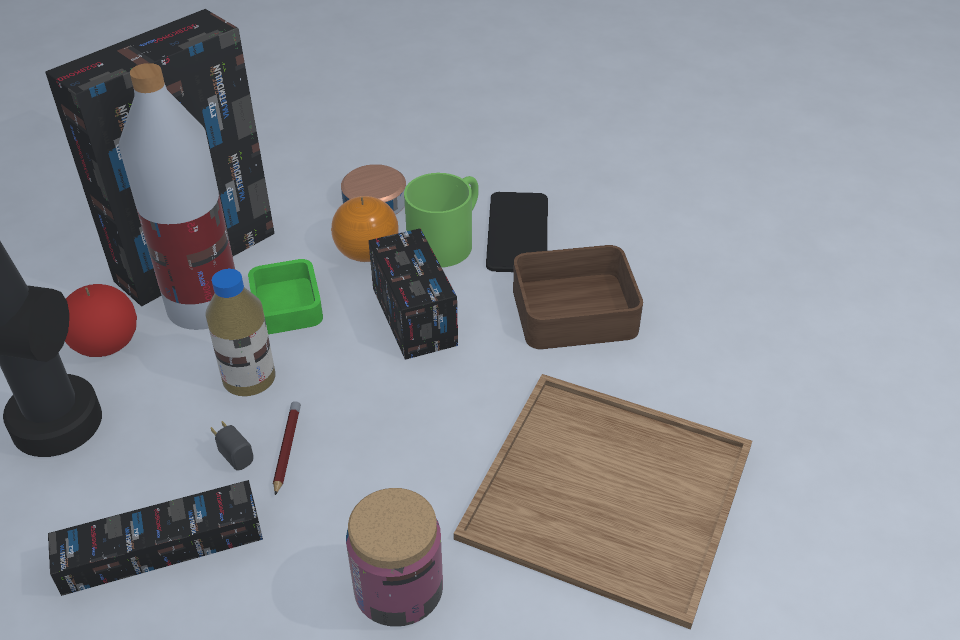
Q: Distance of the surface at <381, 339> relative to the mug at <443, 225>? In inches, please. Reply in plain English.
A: I get 6.3 inches.
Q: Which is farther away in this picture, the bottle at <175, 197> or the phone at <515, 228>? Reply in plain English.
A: It would be the phone.
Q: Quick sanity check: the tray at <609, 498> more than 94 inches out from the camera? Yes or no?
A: No.
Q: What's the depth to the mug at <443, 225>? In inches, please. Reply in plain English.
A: It's roughly 48.3 inches from the lens.
